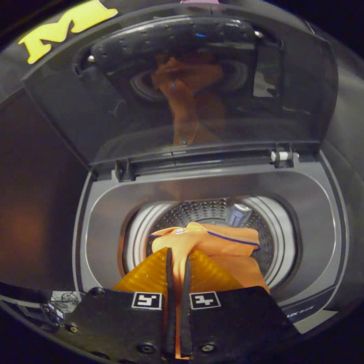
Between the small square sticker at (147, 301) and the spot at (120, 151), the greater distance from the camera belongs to the spot at (120, 151).
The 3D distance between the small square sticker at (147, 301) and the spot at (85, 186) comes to 22.9 centimeters.
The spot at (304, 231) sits 18.2 centimeters from the camera.
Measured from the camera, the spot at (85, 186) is 23.0 centimeters away.
